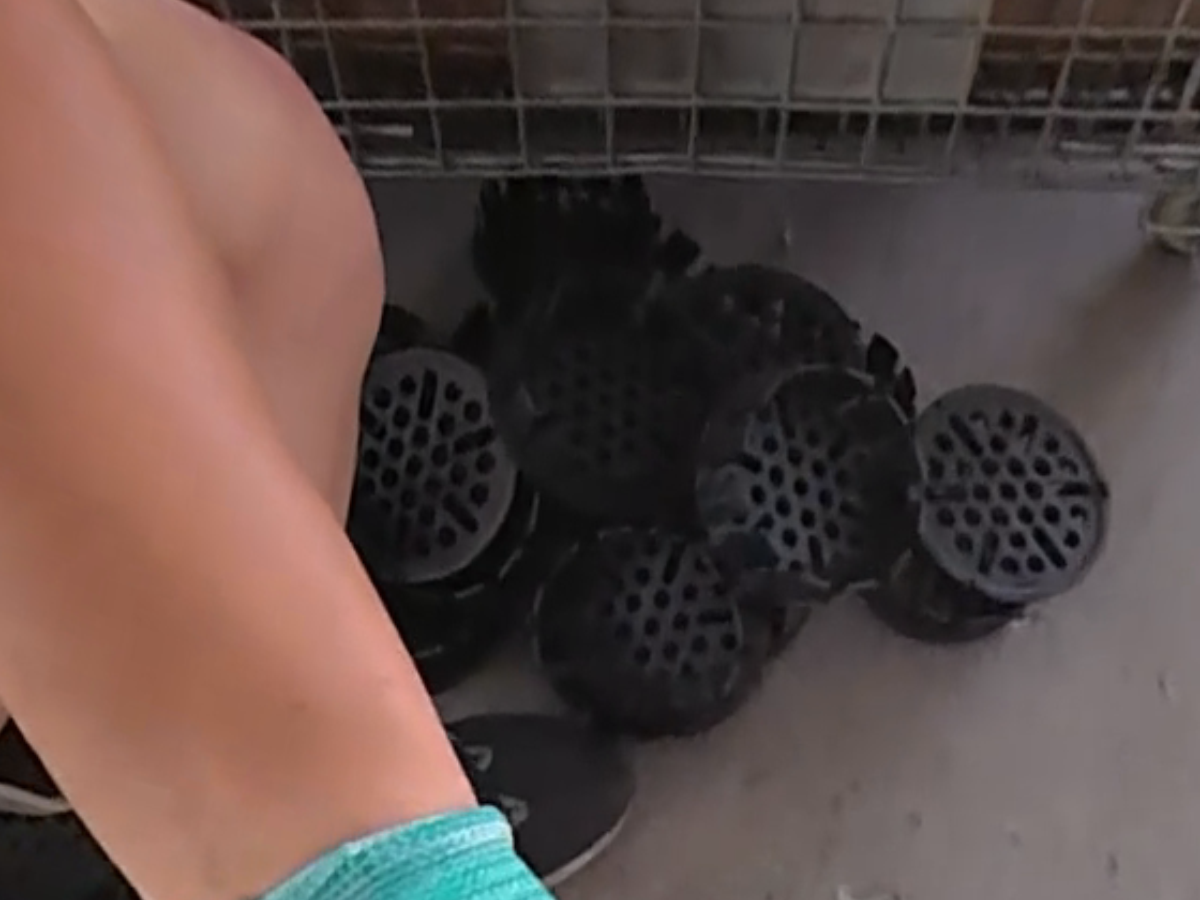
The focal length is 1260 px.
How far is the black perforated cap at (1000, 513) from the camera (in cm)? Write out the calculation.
Edge pixels: (971, 384), (971, 641)
True span ≈ 15.8 cm
Span in pixels = 641 − 384 = 257 px
Distance from the camera = focal length × true span / span in pixels = 1260 × 15.8 / 257 = 77.5 cm
